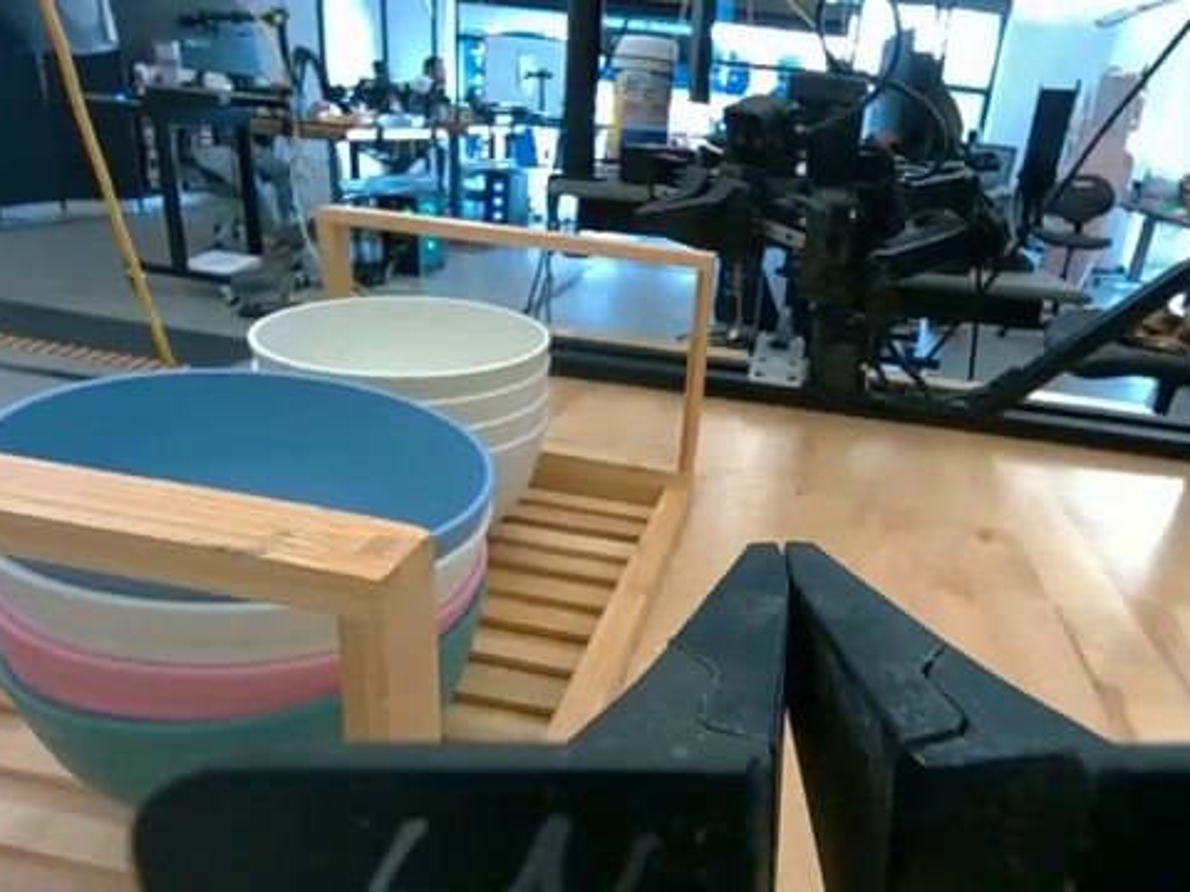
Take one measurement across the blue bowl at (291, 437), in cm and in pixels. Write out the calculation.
Actual size ≈ 14.4 cm
Opposite edges: (53, 390), (490, 492)
Size in pixels = √((490 − 53)² + (492 − 390)²) = 449 px
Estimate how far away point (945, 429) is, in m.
0.75
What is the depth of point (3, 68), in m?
4.33
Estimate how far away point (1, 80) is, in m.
4.33
